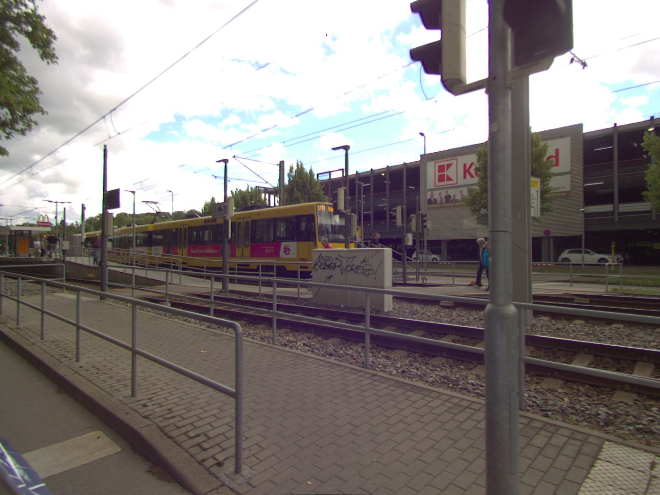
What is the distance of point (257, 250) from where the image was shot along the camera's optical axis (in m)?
20.9

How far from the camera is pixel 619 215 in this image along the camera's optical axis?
32.3 meters

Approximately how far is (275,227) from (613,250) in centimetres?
2119

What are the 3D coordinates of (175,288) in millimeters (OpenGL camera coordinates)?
(-5664, -1452, -15110)

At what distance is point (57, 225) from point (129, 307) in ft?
86.5

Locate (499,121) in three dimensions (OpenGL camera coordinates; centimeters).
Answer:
(83, 60, -202)

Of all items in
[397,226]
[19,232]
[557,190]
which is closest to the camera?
[397,226]

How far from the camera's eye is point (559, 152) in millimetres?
35126

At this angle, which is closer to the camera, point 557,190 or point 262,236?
point 262,236

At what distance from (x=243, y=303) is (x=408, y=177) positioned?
1687 inches

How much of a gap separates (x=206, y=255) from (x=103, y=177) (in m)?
14.1

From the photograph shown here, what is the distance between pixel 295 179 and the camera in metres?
44.6

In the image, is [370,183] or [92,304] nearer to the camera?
[92,304]

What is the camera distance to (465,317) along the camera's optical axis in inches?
342

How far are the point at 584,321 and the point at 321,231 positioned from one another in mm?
12986

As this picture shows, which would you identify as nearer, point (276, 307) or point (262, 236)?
point (276, 307)

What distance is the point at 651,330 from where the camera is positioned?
735 cm

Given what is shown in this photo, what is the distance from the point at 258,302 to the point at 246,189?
4281cm

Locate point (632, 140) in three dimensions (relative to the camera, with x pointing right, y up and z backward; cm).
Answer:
(2600, 890, -3538)

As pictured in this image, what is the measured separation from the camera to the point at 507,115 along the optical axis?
6.64 feet

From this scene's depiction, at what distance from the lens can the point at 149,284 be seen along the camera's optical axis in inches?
674

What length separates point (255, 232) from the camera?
21.2m

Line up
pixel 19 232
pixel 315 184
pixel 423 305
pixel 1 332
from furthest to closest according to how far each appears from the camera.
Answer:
1. pixel 315 184
2. pixel 19 232
3. pixel 423 305
4. pixel 1 332
